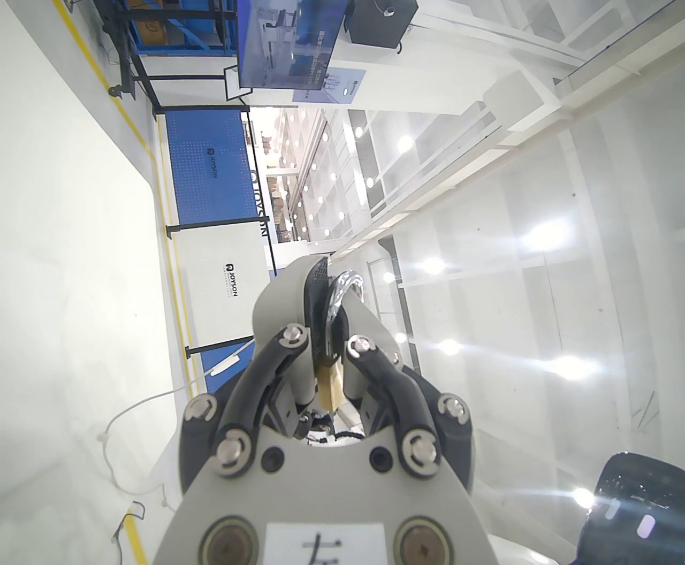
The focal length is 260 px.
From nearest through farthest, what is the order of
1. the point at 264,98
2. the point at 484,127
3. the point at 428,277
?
the point at 264,98
the point at 484,127
the point at 428,277

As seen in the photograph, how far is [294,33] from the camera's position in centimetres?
188.5

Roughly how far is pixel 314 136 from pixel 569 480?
8.560 metres

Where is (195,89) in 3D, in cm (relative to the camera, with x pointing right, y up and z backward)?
(-155.5, 217.7, -275.2)

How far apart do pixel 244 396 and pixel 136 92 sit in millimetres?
3467

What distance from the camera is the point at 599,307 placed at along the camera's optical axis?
156.44 inches

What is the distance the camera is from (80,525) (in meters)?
0.236

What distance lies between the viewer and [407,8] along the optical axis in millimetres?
2447

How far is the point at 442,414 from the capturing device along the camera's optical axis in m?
0.073

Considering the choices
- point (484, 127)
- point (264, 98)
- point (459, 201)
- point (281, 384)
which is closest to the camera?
point (281, 384)

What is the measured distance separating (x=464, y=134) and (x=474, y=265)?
243.5cm

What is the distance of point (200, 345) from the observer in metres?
2.924

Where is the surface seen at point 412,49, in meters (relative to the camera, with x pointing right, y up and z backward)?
(0.983, 2.859, -2.972)

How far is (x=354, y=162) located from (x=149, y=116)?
159.26 inches

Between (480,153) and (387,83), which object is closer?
(387,83)

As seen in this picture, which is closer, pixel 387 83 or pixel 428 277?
pixel 387 83

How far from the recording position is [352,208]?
245.20 inches

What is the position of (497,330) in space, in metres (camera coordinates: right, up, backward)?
(3.159, -0.930, -4.810)

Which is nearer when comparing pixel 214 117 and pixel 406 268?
pixel 214 117

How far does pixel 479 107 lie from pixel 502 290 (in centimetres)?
325.4

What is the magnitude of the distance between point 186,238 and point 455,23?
433.5cm

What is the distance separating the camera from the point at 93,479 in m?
0.277

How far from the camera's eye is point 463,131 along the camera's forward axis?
175.58 inches
